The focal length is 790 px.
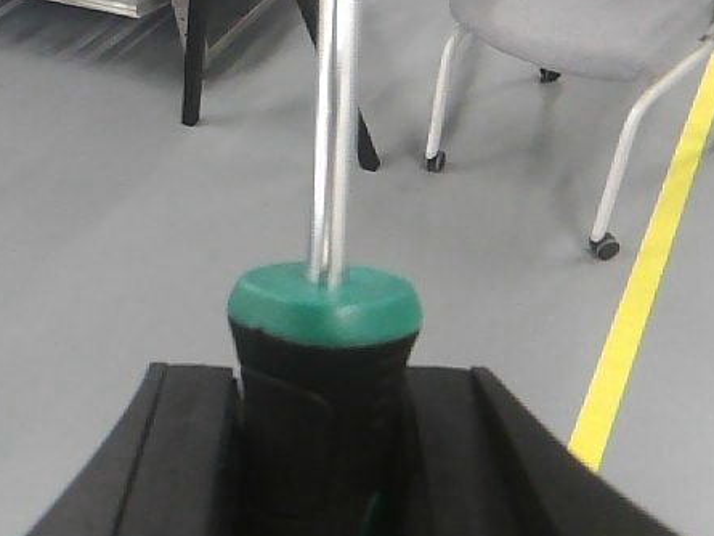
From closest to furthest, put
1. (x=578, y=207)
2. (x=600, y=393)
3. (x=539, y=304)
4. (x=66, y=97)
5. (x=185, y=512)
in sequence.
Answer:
1. (x=185, y=512)
2. (x=600, y=393)
3. (x=539, y=304)
4. (x=578, y=207)
5. (x=66, y=97)

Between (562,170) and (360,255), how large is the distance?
552mm

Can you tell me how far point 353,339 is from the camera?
0.308ft

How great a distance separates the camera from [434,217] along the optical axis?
181.9 cm

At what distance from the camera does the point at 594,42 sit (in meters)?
1.473

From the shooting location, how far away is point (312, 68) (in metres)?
2.250

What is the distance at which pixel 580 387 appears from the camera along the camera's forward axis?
1476 mm

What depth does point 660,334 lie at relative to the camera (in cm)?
155.2

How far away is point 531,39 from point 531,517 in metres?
1.536

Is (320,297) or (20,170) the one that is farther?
(20,170)

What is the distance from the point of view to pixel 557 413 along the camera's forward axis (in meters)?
1.440

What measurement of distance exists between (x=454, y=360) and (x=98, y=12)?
1877 mm

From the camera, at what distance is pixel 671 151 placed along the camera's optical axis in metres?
1.946

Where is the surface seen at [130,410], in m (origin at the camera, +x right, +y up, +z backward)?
(-0.028, -0.018, -0.100)

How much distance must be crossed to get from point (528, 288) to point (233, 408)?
62.78 inches

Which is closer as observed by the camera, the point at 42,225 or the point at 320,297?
the point at 320,297

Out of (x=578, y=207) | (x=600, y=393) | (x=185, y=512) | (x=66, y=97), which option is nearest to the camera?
(x=185, y=512)

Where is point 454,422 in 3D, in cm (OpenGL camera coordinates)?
(1.2, -1.9, -10.0)

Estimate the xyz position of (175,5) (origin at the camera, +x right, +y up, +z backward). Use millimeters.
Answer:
(-499, 724, -2132)

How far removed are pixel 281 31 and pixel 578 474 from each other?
8.332 ft

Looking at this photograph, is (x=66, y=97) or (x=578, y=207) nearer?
(x=578, y=207)

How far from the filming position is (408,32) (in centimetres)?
242.9

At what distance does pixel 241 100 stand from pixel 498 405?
7.214ft
